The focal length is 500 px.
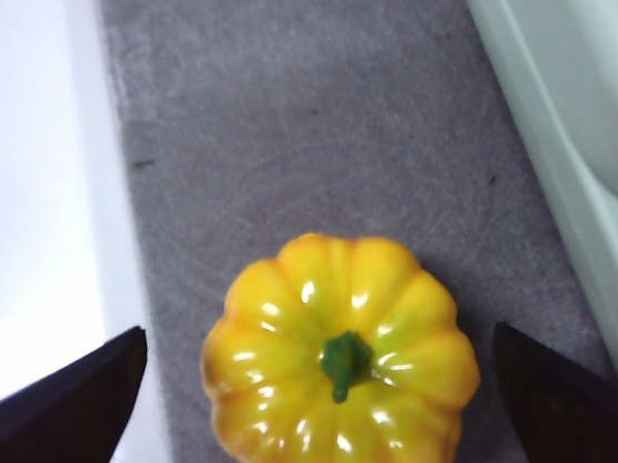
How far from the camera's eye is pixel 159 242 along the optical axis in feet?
0.66

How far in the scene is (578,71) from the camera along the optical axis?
0.410 feet

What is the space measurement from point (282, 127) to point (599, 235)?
0.409 ft

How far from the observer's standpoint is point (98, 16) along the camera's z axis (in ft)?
0.76

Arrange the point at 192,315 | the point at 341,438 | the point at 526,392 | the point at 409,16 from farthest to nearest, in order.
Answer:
the point at 409,16 → the point at 192,315 → the point at 341,438 → the point at 526,392

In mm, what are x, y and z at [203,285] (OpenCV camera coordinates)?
(-41, 21, 194)

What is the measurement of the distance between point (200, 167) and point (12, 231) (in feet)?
0.27

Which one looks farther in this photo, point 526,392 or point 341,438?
point 341,438

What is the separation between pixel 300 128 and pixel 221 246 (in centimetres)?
5.9

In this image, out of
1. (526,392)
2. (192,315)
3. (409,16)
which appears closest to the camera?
(526,392)

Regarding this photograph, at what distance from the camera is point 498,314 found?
0.18m

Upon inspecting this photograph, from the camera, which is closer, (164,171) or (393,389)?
(393,389)

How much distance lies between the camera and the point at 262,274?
0.474 feet

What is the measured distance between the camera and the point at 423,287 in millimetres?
141

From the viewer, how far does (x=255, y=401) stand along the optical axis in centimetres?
13.4

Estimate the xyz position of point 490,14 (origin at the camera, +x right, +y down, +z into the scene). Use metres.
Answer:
(0.060, -0.072, 0.163)

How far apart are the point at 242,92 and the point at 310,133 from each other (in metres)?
0.04

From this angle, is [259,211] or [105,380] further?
[259,211]

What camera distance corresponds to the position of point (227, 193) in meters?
0.20

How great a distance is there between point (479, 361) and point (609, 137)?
3.55 inches

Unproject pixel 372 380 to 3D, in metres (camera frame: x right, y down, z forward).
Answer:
(0.017, 0.040, 0.135)

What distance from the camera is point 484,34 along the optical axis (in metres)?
0.17

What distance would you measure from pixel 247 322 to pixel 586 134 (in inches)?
4.08
